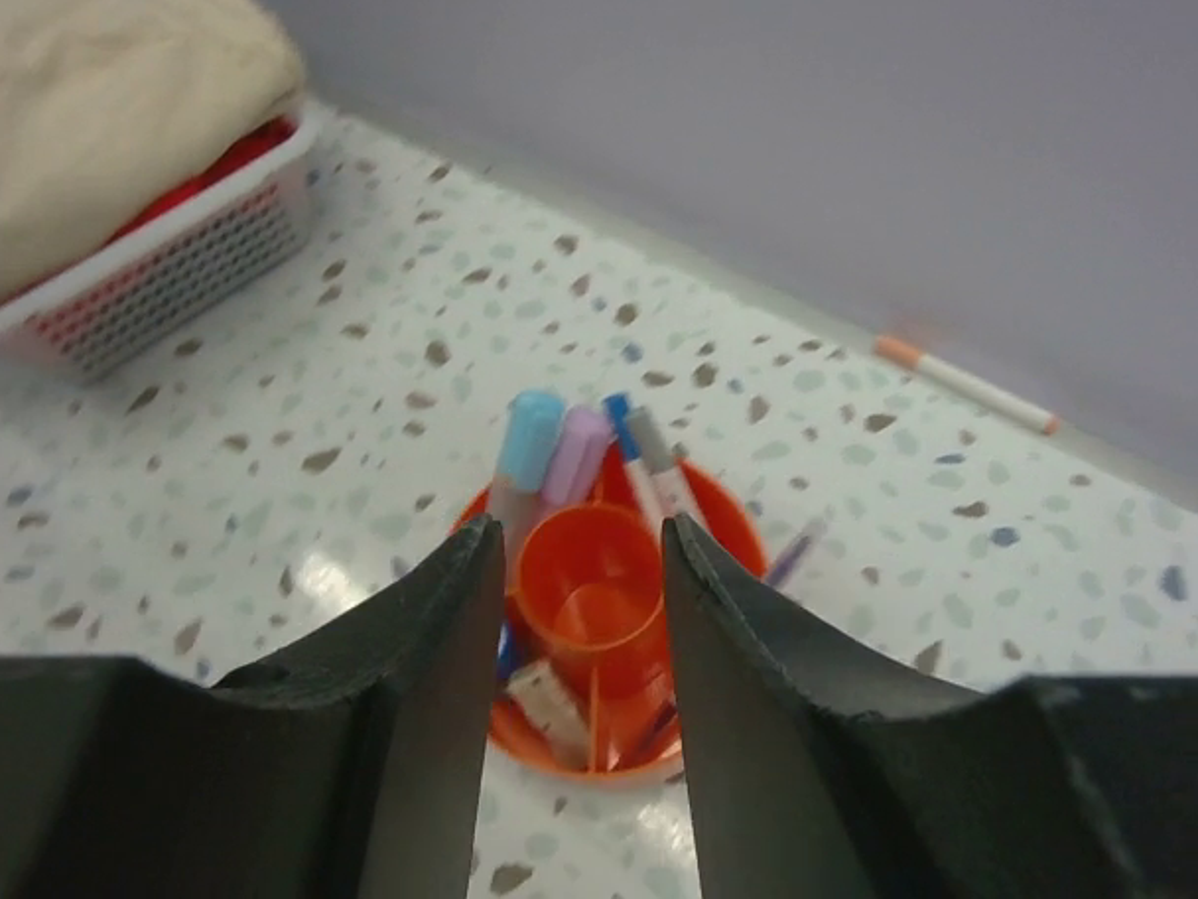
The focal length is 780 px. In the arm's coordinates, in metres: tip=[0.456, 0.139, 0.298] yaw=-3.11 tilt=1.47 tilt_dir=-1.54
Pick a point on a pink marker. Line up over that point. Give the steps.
Pink marker: at (576, 450)
Going straight down, the gripper lands at: (601, 757)
Error right in the image ~ -0.009 m
Error up in the image ~ 0.119 m
Image right, in the arm's axes = (cos(yaw), sin(yaw)) = (cos(-3.11), sin(-3.11)) = (-1.000, -0.032)
Image up, in the arm's axes = (-sin(yaw), cos(yaw)) = (0.032, -1.000)
Move = error right * image right + error up * image up = -0.009 * (-1.000, -0.032) + 0.119 * (0.032, -1.000) = (0.013, -0.119) m
Target = tip + move = (0.456, 0.139) + (0.013, -0.119) = (0.469, 0.020) m
Distance to move = sqrt(0.013**2 + (-0.119)**2) = 0.120 m
Lined up already (within 0.02 m)? 0.120 >= 0.02, so no
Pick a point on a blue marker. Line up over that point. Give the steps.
Blue marker: at (529, 446)
Going straight down, the gripper lands at: (601, 757)
Error right in the image ~ -0.030 m
Error up in the image ~ 0.119 m
Image right, in the arm's axes = (cos(yaw), sin(yaw)) = (cos(-3.11), sin(-3.11)) = (-1.000, -0.032)
Image up, in the arm's axes = (-sin(yaw), cos(yaw)) = (0.032, -1.000)
Move = error right * image right + error up * image up = -0.030 * (-1.000, -0.032) + 0.119 * (0.032, -1.000) = (0.034, -0.118) m
Target = tip + move = (0.456, 0.139) + (0.034, -0.118) = (0.490, 0.021) m
Distance to move = sqrt(0.034**2 + (-0.118)**2) = 0.123 m
Lined up already (within 0.02 m)? 0.123 >= 0.02, so no
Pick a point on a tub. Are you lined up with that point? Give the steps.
Tub: at (576, 545)
Going straight down, the gripper lands at: (601, 757)
Error right in the image ~ -0.010 m
Error up in the image ~ 0.078 m
Image right, in the arm's axes = (cos(yaw), sin(yaw)) = (cos(-3.11), sin(-3.11)) = (-1.000, -0.032)
Image up, in the arm's axes = (-sin(yaw), cos(yaw)) = (0.032, -1.000)
Move = error right * image right + error up * image up = -0.010 * (-1.000, -0.032) + 0.078 * (0.032, -1.000) = (0.012, -0.078) m
Target = tip + move = (0.456, 0.139) + (0.012, -0.078) = (0.468, 0.061) m
Distance to move = sqrt(0.012**2 + (-0.078)**2) = 0.079 m
Lined up (within 0.02 m)? 0.079 >= 0.02, so no
